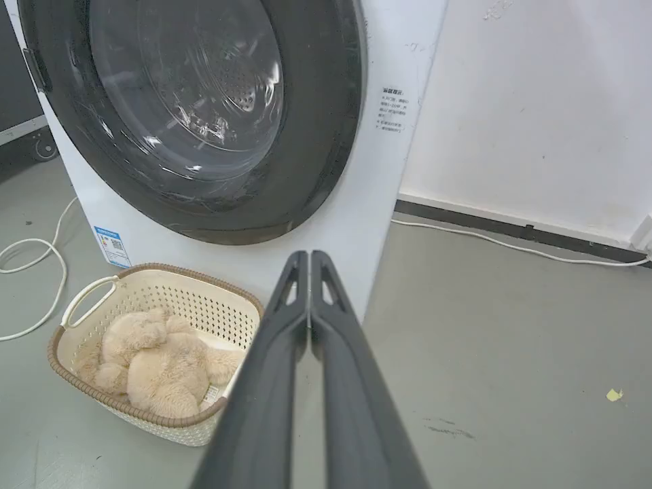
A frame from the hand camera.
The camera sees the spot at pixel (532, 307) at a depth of 32.0 in.
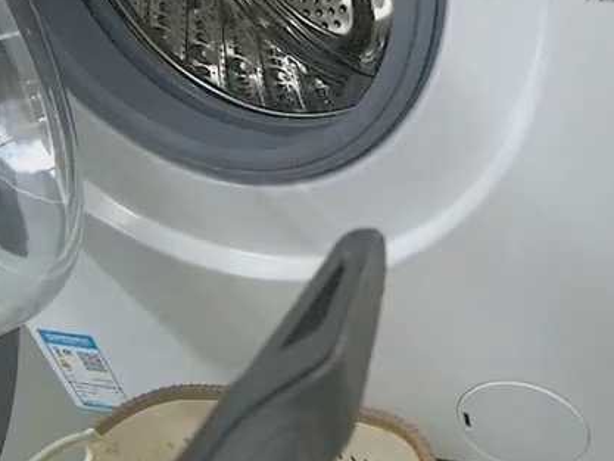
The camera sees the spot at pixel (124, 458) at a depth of 25.7 in.
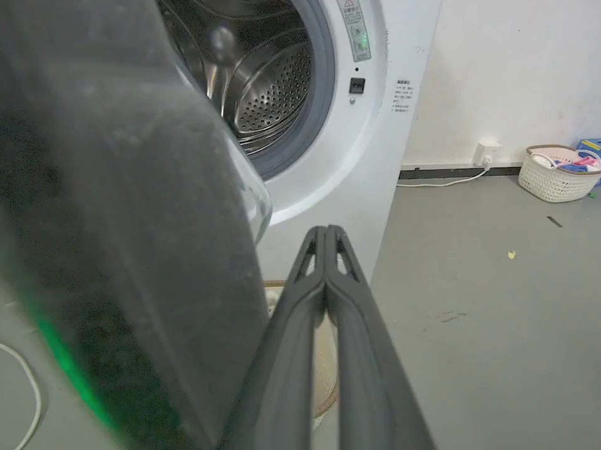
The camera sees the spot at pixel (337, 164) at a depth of 20.3 in.
